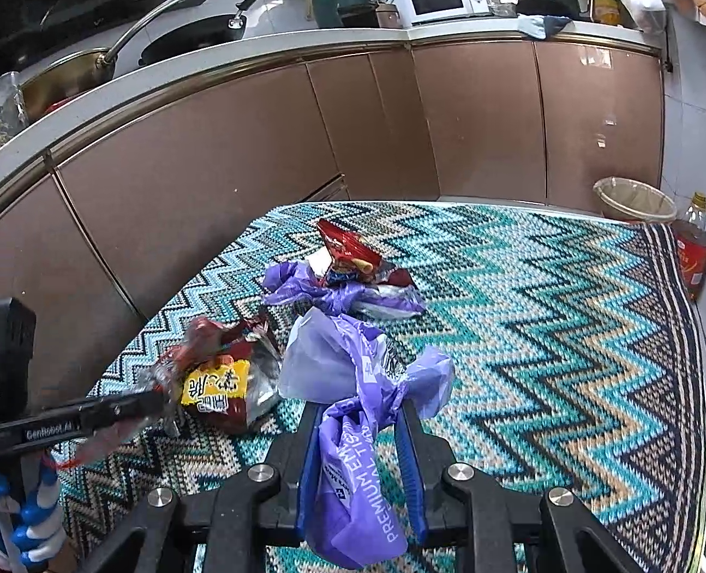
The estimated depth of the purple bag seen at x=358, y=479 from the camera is 8.3 cm.
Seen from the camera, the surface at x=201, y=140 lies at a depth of 49.7 cm.
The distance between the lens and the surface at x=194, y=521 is 5.8 cm.
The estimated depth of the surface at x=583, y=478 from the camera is 13.0 cm.
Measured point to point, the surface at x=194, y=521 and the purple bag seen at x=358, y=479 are 4.7 cm apart.
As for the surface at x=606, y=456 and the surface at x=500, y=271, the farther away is the surface at x=500, y=271.
